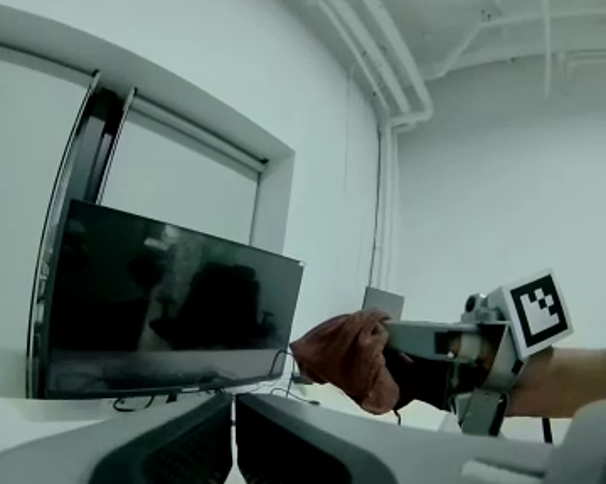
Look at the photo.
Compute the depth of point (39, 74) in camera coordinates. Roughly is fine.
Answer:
46 centimeters
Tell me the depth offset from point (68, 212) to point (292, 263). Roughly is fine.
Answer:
43 centimeters
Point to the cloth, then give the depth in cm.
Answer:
(354, 358), 23 centimeters
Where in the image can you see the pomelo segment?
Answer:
This photo doesn't show any pomelo segment.
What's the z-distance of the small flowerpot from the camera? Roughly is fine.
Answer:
I don't see any small flowerpot in this image.
